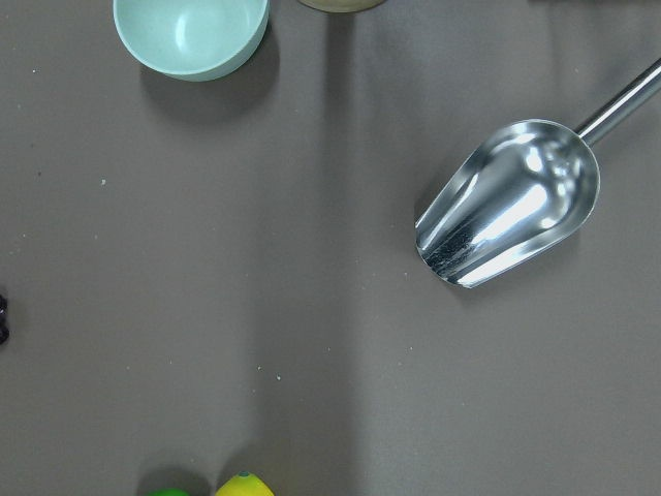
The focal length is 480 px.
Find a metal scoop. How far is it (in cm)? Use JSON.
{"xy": [524, 191], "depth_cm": 38.4}
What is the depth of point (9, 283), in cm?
45.9
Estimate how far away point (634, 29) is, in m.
0.402
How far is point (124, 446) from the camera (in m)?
0.434
